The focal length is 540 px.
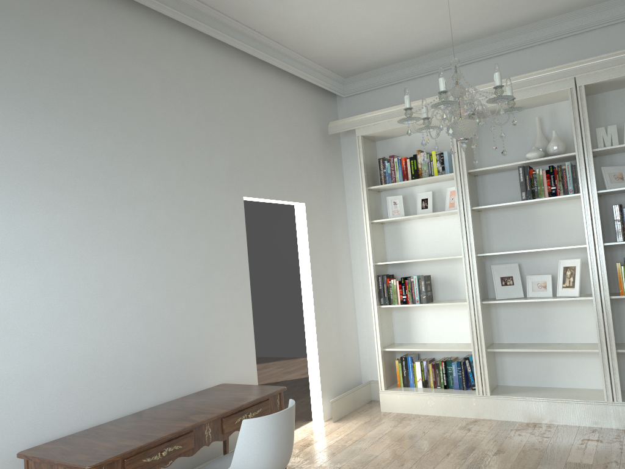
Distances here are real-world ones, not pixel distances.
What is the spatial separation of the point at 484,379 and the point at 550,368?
0.60 metres

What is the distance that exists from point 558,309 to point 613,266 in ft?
1.82

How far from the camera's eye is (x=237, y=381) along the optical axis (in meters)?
3.98

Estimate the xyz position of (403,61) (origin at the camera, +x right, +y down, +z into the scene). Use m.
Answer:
(0.89, -1.69, 5.31)

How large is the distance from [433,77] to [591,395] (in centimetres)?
313

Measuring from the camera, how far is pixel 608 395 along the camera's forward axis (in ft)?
13.5

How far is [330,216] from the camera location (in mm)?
5412

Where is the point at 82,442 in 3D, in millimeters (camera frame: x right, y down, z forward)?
(-1096, 989, 2576)

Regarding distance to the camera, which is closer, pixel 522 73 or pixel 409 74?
pixel 522 73

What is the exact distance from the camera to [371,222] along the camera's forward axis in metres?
5.22

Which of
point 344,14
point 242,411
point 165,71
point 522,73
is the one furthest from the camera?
point 522,73

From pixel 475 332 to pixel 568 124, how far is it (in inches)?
76.3

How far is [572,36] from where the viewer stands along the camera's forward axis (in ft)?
15.1

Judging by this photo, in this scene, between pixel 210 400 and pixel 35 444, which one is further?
pixel 210 400

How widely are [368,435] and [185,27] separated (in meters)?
3.46

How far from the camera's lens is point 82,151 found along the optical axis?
3.08m

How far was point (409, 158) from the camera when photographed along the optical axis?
17.1 feet

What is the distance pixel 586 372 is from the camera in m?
4.52

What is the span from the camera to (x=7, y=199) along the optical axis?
2682 millimetres

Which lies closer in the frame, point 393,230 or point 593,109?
point 593,109

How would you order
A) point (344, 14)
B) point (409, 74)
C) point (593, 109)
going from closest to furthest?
point (344, 14) < point (593, 109) < point (409, 74)

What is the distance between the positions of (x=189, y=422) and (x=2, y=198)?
1.45 metres

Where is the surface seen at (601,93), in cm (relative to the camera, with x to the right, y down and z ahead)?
(239, -117, 448)
